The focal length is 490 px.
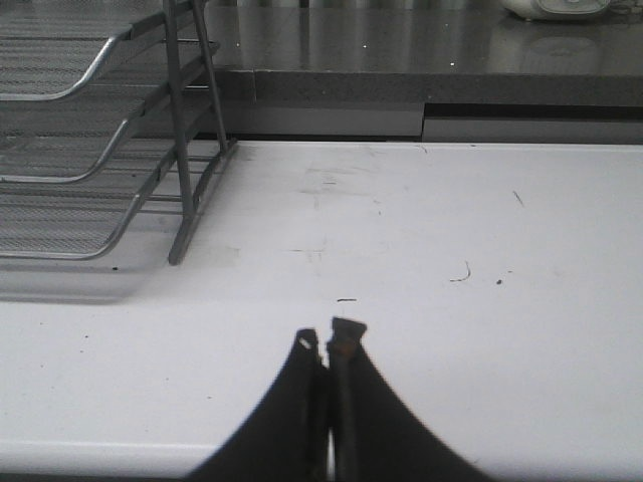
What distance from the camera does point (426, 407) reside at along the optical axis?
30.4cm

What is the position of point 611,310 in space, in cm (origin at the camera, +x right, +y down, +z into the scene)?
(22.4, 6.2, 38.2)

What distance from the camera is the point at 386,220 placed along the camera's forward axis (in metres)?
0.500

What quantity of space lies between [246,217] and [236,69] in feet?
0.775

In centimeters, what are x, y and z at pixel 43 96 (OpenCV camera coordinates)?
(-17.4, -8.4, 31.5)

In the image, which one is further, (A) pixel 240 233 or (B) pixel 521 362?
(A) pixel 240 233

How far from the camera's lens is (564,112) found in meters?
0.662

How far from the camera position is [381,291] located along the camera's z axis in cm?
40.0

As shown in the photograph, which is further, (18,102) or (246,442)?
(18,102)

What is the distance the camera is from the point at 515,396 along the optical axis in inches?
12.24

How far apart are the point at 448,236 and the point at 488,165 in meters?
0.189

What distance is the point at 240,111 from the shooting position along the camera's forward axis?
66.6 centimetres

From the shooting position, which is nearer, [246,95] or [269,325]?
[269,325]

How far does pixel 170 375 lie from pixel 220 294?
3.40 inches

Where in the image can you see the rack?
[91,151]

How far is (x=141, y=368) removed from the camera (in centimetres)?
32.9

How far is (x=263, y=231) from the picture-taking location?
1.580 ft

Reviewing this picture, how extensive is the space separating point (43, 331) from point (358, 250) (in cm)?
25.7
